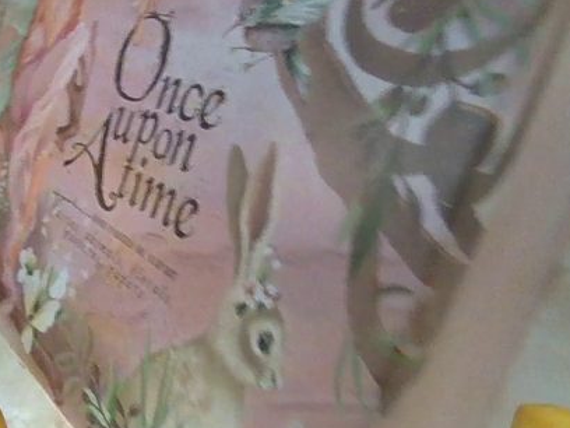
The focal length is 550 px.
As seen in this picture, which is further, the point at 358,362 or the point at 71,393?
the point at 71,393

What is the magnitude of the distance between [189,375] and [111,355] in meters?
0.03

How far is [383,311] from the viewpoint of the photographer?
0.332 ft

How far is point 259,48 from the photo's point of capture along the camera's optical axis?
0.433 feet

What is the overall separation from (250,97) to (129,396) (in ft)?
0.27

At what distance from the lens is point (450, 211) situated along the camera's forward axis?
0.10 meters

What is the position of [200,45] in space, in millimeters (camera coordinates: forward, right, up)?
(146, -23, 45)

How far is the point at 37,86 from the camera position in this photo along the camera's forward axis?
203 mm

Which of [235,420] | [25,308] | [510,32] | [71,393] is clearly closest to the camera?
[510,32]

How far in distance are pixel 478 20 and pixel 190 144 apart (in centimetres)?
7.5

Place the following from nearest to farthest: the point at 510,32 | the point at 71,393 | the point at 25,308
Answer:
the point at 510,32 → the point at 71,393 → the point at 25,308

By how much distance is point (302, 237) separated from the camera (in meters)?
0.12

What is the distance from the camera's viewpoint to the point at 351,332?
0.10 metres

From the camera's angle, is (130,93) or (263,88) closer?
(263,88)

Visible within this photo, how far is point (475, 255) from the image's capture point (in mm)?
101

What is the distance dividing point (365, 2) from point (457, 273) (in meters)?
0.06

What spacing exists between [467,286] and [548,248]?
0.08 meters

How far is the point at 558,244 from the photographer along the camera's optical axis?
165 mm

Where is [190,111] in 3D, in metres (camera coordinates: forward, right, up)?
(0.145, -0.025, 0.027)

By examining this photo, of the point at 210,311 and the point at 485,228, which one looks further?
the point at 210,311

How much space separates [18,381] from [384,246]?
323 mm

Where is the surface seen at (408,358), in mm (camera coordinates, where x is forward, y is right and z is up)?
(101, 22, -26)

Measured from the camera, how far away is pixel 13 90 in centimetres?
21.5
